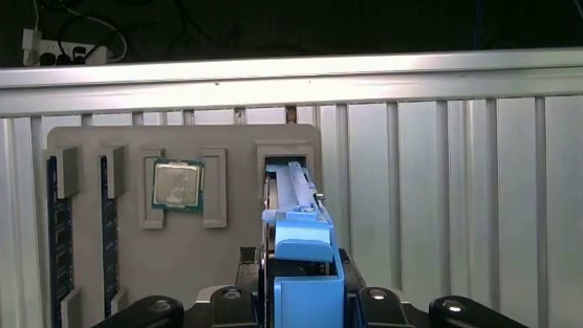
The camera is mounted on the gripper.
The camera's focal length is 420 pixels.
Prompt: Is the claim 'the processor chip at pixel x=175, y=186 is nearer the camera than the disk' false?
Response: yes

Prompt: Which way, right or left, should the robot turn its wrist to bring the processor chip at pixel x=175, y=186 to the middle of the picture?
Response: left

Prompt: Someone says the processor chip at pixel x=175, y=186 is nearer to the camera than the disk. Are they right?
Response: no

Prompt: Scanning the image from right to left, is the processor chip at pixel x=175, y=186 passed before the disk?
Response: no

